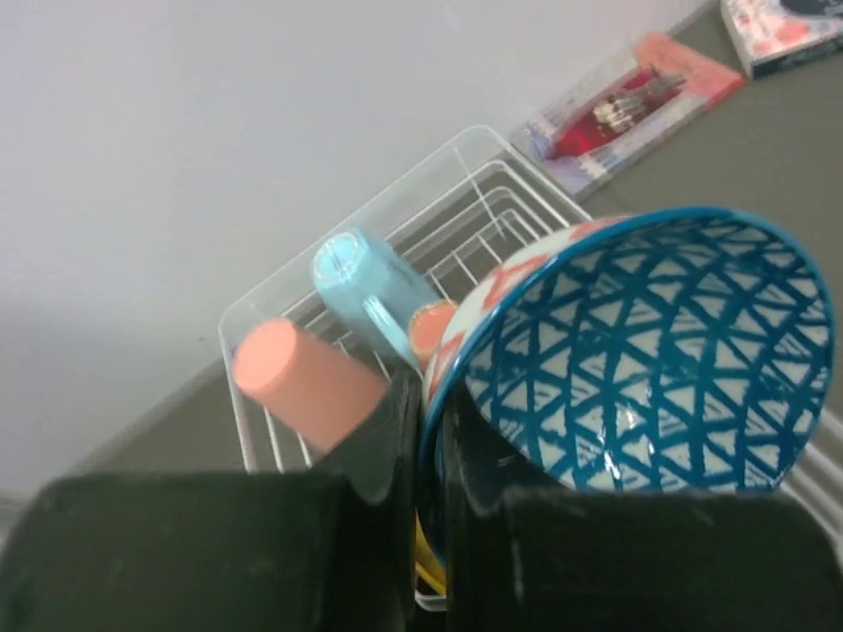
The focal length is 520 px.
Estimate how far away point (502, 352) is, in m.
0.165
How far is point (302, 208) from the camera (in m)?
0.562
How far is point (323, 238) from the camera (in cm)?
59.4
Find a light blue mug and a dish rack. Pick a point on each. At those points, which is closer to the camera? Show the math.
Light blue mug: at (373, 290), depth ≈ 42.0 cm
Dish rack: at (472, 203), depth ≈ 57.6 cm
Comparison: 42.0 < 57.6
Closer: light blue mug
